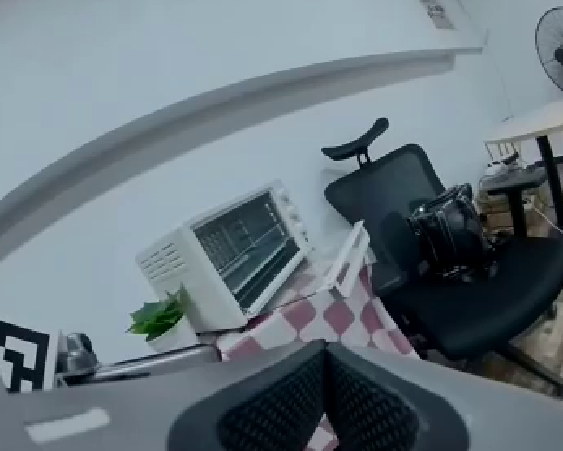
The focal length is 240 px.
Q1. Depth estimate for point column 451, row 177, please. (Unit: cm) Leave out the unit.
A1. 151.2

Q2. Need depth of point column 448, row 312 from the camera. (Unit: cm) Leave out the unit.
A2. 53.7

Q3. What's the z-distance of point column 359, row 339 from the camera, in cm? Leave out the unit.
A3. 56.1

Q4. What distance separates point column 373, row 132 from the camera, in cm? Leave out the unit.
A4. 104.4

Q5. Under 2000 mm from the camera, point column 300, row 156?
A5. Yep.

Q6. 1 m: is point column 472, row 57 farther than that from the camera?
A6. Yep.

